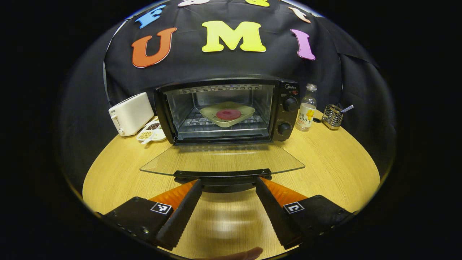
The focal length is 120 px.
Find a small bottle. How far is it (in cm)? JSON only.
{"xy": [308, 104], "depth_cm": 30.0}
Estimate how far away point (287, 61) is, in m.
0.467
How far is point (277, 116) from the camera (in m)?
0.250
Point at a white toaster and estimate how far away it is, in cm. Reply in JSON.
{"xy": [132, 122], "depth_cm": 34.9}
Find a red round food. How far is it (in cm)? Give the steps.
Location: (226, 114)
Endpoints: (216, 114), (240, 114)
Span in pixels = 240 − 216 = 24 px
True span ≈ 7.6 cm
Distance = focal length × true span ÷ span in pixels = 120 × 7.6 ÷ 24 = 38.0 cm
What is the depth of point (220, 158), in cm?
28.3
